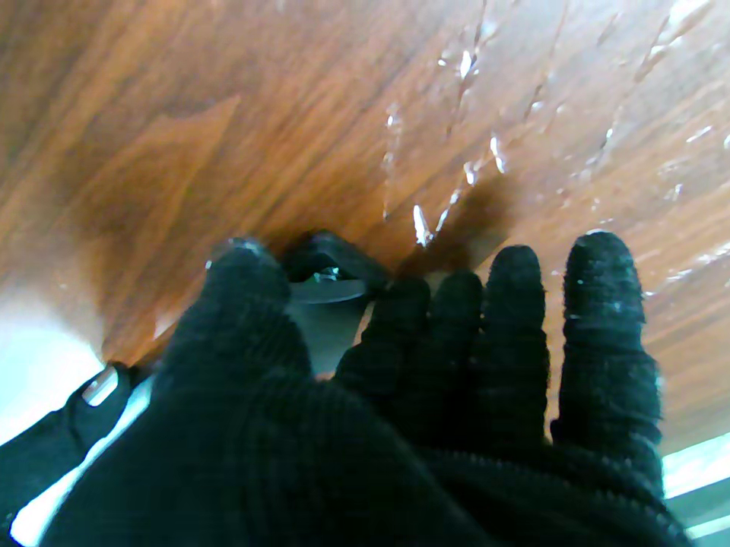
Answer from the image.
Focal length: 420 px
Input: What's the distance from my viewpoint to the spot at (399, 148)?
Output: 12.7 cm
Input: Guess how far the spot at (122, 173) is from the lens.
Output: 12.2 cm
Input: Find the distance between the spot at (221, 164) and the camera.
Output: 12.4 cm
Input: Is the spot at (506, 454) set back farther from the camera than the spot at (448, 141)? Return a boolean.
Output: false
Input: What depth does the camera see the spot at (9, 130) at?
Output: 11.0 cm
Input: How far is the spot at (539, 35) from me, looking through this camera?
Output: 10.8 cm
Input: The spot at (399, 148) is how far from the spot at (448, 141)?
Output: 1.5 cm
